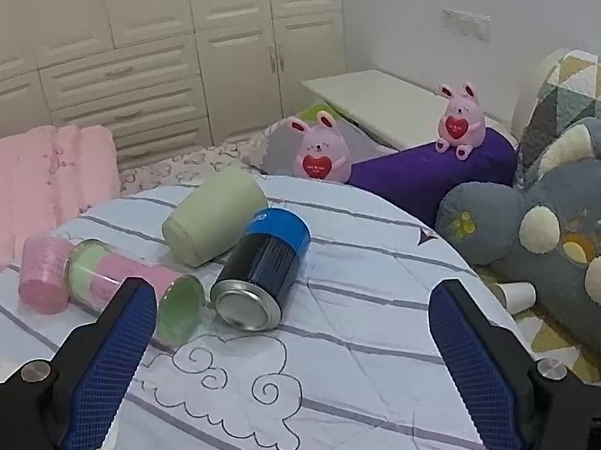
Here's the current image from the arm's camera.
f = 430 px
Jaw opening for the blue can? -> About 59 millimetres.
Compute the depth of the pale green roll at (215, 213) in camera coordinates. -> About 443 millimetres.
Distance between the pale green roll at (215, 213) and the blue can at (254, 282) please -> It comes to 123 millimetres.
